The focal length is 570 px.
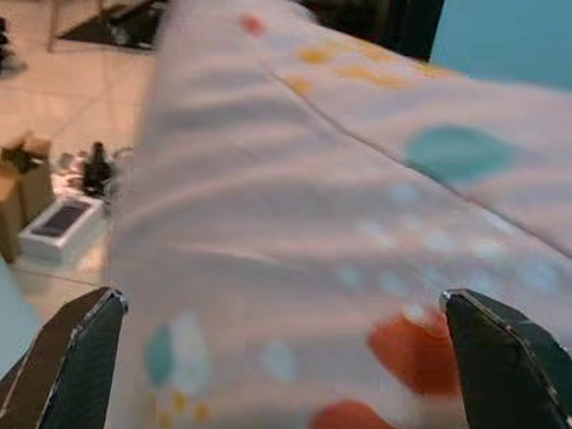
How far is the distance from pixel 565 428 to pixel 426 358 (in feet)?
0.16

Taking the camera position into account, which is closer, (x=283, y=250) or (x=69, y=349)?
(x=69, y=349)

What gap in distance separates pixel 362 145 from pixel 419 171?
2.3cm

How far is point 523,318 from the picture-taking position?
94mm

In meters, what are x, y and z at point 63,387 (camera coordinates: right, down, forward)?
(-0.030, 0.023, 0.075)

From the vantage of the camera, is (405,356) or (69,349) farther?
(405,356)

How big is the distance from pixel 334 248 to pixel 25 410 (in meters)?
0.09

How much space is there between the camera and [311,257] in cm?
15.0

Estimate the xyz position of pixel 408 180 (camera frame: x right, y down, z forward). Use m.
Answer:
(0.033, -0.009, 0.159)

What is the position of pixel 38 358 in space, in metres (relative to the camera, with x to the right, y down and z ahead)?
(-0.035, 0.020, 0.078)

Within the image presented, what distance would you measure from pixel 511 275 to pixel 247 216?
2.97 inches

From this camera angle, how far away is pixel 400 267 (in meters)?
0.14

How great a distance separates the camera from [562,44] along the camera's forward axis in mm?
430

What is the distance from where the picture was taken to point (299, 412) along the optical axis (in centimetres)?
12.0

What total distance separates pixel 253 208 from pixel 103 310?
0.278ft

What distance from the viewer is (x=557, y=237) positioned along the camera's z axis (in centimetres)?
13.4

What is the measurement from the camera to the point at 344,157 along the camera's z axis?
17.5 cm

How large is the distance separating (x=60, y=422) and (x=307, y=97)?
15.5 centimetres

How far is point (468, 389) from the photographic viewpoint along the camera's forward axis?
10.1cm

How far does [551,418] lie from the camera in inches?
2.99
